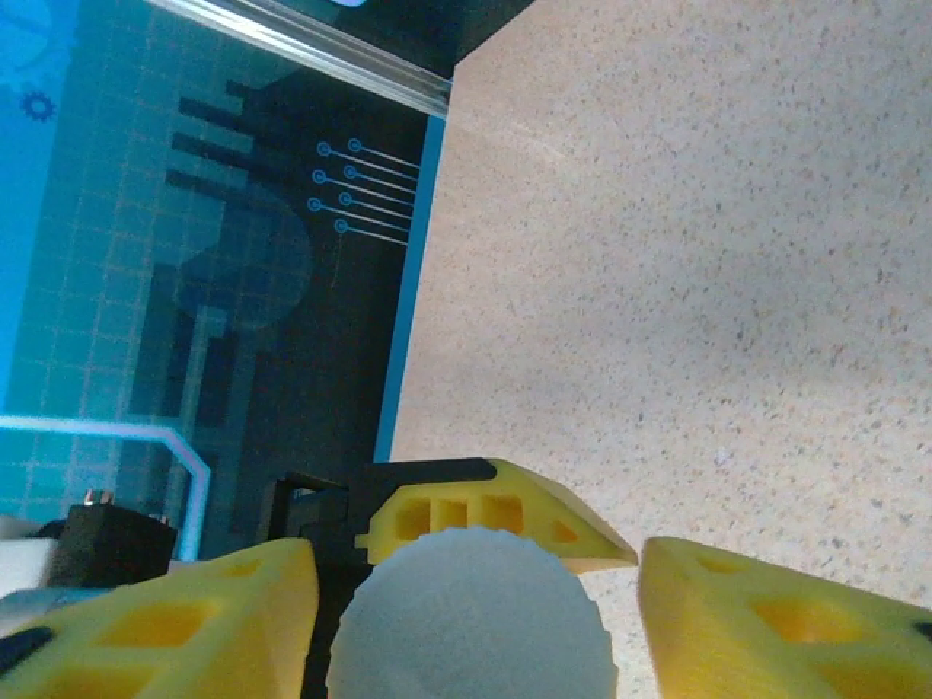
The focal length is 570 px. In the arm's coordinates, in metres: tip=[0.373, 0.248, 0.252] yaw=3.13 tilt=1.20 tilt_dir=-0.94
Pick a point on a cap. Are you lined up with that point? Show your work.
Cap: pixel (466, 619)
Going straight down, the gripper lands at: (476, 567)
Offset right in the picture ≈ 0.003 m
Offset up in the picture ≈ -0.007 m
Picture right, in the arm's axes = (cos(yaw), sin(yaw)) = (cos(3.13), sin(3.13)) = (-1.000, 0.012)
Picture up, in the arm's axes = (-sin(yaw), cos(yaw)) = (-0.012, -1.000)
Move = offset right × picture right + offset up × picture up = 0.003 × (-1.000, 0.012) + (-0.007) × (-0.012, -1.000) = (-0.003, 0.007) m
Goal = tip + move = (0.373, 0.248) + (-0.003, 0.007) = (0.370, 0.255) m
Length of the move = √((-0.003)² + 0.007²) = 0.008 m
Lined up (within 0.02 m)? 0.008 < 0.02, so yes
